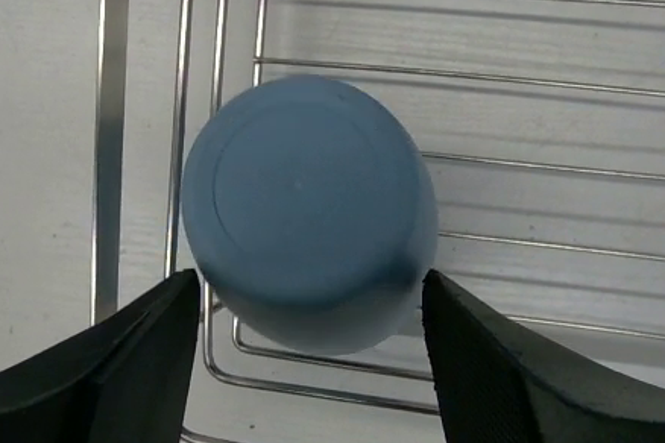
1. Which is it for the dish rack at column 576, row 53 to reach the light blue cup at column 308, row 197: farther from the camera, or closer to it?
closer
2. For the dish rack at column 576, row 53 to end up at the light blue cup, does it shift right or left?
left
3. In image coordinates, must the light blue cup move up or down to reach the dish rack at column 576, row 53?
up
